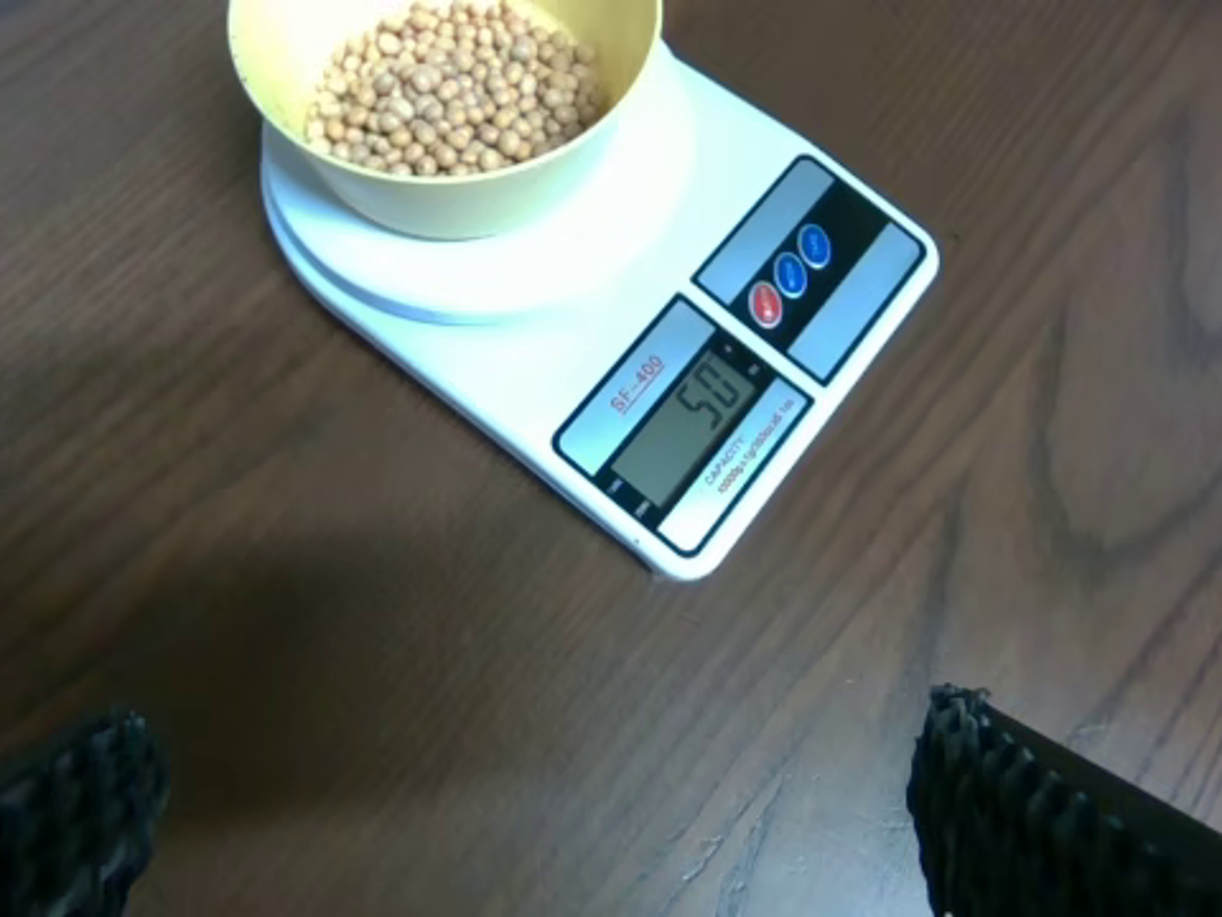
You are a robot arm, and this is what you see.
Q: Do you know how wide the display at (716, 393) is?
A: Just about 0.019 meters.
